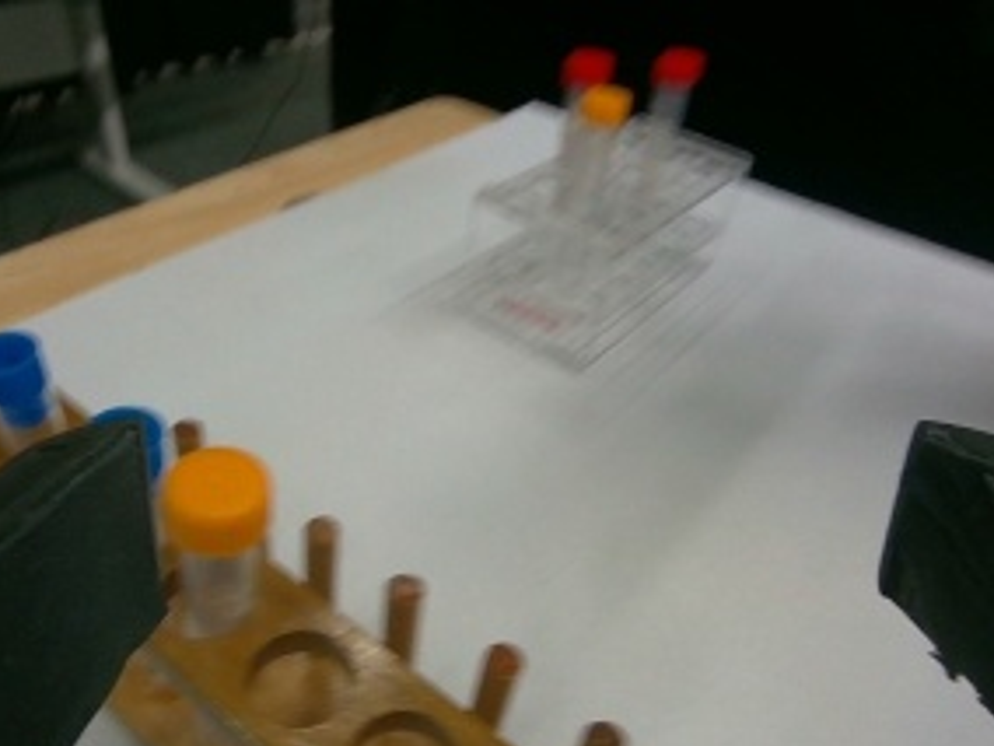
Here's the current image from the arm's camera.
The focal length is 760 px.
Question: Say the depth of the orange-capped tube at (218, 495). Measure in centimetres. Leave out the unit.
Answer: 14.7

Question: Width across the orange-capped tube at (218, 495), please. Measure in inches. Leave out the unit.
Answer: 0.7

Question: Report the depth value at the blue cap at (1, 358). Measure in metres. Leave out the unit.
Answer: 0.179

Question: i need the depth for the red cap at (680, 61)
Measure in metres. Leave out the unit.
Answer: 0.390

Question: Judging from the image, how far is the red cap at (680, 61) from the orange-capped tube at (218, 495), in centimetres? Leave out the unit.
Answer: 35.5

